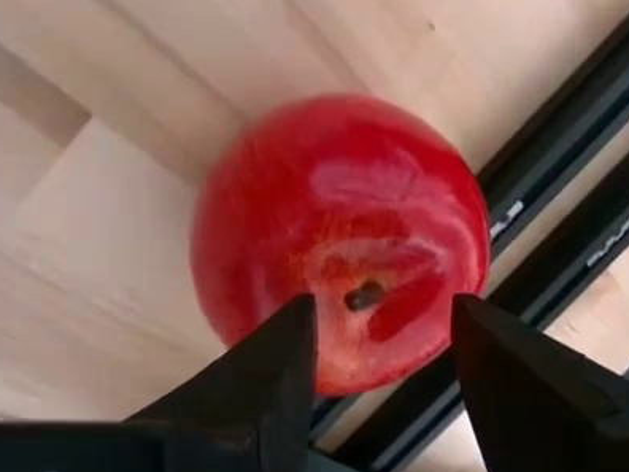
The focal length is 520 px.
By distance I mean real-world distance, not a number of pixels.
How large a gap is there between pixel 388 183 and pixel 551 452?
65mm

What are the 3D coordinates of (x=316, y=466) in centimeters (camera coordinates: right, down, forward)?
(0.1, 9.1, 20.6)

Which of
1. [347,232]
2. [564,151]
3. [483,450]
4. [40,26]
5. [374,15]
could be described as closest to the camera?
[483,450]

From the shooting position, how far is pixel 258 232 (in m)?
0.12

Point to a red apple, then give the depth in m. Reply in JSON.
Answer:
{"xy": [339, 237], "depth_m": 0.114}

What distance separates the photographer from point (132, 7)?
0.14m

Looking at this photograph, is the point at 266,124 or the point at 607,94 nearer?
the point at 266,124

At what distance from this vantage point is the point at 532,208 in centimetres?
19.1

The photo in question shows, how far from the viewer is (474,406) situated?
0.303ft

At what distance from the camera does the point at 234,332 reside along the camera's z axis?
0.13 meters

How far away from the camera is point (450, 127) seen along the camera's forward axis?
7.45 inches

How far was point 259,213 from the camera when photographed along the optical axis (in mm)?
117

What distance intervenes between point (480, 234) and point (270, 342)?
0.07 m

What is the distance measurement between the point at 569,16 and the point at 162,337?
19.0 centimetres

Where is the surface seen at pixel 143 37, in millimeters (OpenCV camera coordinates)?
(-48, -56, 146)

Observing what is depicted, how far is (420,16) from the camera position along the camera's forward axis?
6.60 inches

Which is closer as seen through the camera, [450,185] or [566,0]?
[450,185]

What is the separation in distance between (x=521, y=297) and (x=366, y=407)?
0.08 m
